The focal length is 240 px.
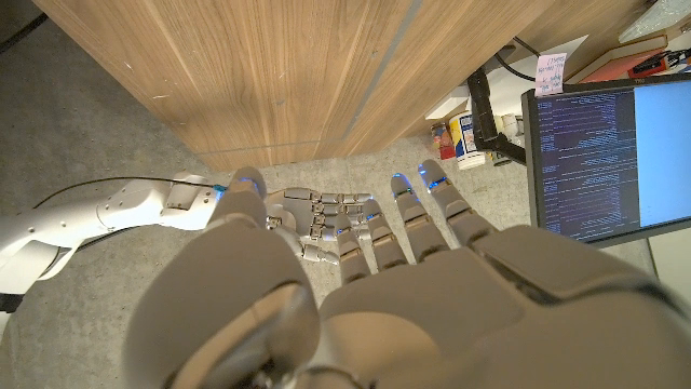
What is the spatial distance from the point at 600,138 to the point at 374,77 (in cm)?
57.0

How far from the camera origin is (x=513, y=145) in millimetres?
809

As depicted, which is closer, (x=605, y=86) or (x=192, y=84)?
(x=192, y=84)

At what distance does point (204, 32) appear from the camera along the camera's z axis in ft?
1.097

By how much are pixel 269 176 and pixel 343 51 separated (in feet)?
2.220

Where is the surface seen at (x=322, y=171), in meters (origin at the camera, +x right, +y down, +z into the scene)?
(-0.108, -0.144, 1.067)

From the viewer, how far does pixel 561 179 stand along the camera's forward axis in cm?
56.8

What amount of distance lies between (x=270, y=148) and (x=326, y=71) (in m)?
0.403

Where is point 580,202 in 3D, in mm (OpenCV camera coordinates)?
(566, -9, 579)

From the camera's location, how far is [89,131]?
0.849 meters

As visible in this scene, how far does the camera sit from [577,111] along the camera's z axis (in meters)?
0.566

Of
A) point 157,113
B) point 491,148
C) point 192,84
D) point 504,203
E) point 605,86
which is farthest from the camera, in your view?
point 504,203

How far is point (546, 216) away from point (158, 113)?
889 mm

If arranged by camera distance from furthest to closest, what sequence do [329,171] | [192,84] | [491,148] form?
[329,171]
[491,148]
[192,84]

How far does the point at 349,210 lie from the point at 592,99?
0.647 meters

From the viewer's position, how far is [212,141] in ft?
2.185

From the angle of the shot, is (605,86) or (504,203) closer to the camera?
(605,86)

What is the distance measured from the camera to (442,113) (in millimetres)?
843

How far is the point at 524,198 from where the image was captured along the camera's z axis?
135.6 centimetres

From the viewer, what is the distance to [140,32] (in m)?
0.316

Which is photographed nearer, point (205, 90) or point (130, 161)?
point (205, 90)

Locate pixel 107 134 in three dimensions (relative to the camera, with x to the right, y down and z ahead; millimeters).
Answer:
(-862, -238, 862)

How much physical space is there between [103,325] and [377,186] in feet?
3.762
